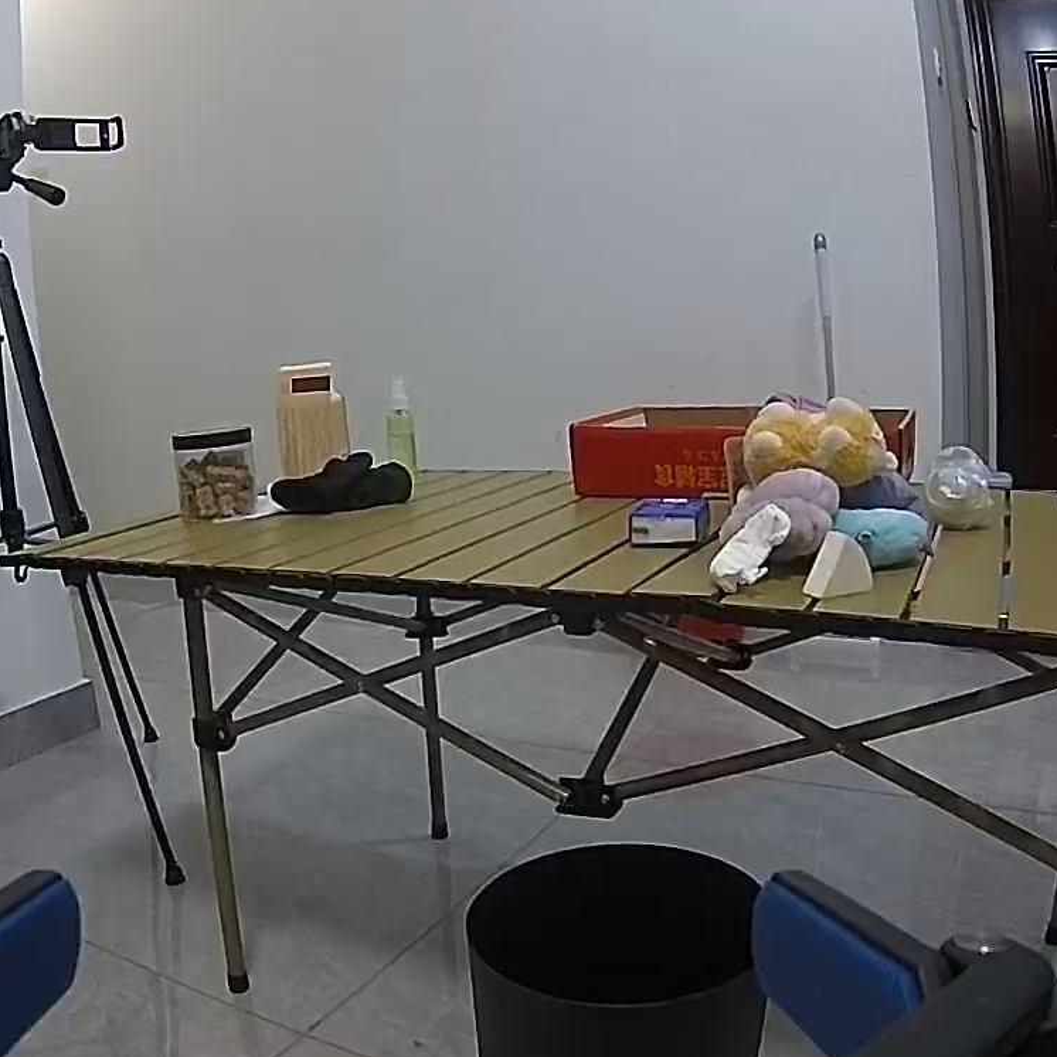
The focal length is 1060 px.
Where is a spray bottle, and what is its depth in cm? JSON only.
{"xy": [397, 428], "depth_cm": 123.2}
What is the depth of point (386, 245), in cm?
255.9
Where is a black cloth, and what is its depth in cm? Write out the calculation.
Pixel: (340, 488)
Edge pixels: (269, 492), (412, 474)
Size in pixels = √((412 − 269)² + (492 − 474)²) = 144 px
Real size ≈ 15.1 cm
Depth = focal length × real size ÷ size in pixels = 1060 × 15.1 ÷ 144 = 111.2 cm
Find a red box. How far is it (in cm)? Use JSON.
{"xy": [656, 445], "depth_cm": 99.4}
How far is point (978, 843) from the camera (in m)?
1.24
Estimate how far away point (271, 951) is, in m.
1.18
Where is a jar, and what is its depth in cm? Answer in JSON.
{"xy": [213, 473], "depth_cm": 108.8}
